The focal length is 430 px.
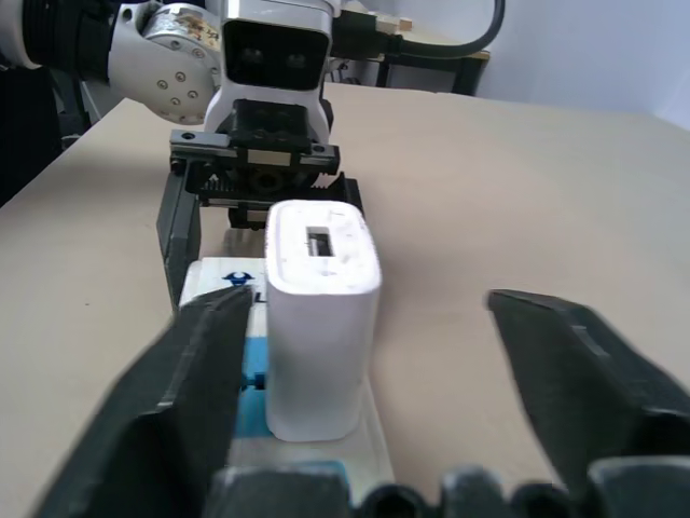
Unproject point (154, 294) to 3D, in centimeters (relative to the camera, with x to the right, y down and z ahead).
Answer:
(-8.2, 1.6, 18.8)

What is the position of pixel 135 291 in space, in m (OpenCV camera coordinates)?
(-0.090, 0.015, 0.188)

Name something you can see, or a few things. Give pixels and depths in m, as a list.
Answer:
- white charger (321,325): 0.095 m

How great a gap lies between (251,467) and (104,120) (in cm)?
35.4

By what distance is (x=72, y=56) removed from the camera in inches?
9.26

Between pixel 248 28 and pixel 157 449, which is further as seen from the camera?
pixel 248 28

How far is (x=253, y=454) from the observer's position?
113 mm

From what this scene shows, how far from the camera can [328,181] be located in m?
0.23

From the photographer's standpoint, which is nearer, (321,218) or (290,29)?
(321,218)

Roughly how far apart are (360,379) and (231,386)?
0.118 ft

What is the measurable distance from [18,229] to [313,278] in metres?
0.20

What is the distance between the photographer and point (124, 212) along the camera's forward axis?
0.806ft

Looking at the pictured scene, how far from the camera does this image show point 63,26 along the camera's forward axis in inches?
8.90

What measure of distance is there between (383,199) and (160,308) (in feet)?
0.56

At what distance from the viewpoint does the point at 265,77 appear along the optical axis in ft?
0.63

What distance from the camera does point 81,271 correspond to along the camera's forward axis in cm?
19.5

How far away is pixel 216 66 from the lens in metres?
0.24

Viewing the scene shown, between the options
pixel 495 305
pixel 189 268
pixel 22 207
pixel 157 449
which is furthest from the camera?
pixel 22 207
